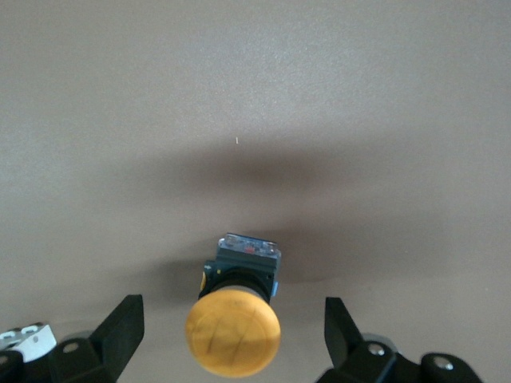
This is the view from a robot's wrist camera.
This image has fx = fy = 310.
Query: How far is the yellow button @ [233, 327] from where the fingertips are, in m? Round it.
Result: Something like 0.05 metres.
